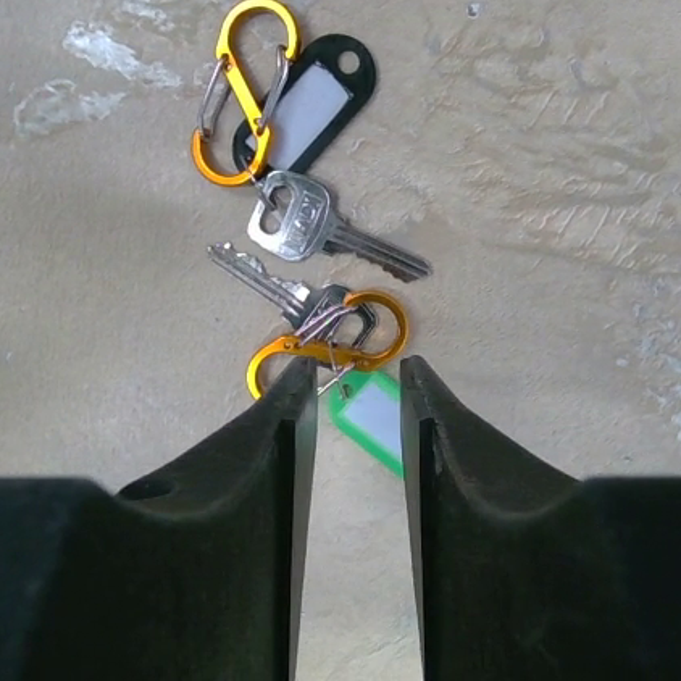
**Question:** From the camera's viewpoint, on which side of the orange carabiner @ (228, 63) is the green tag @ (368, 415) not located: left or right?
**Answer:** Left.

**Question:** Would the green tag @ (368, 415) have to shift left in the image to move horizontally toward the orange carabiner?
**Answer:** Yes.

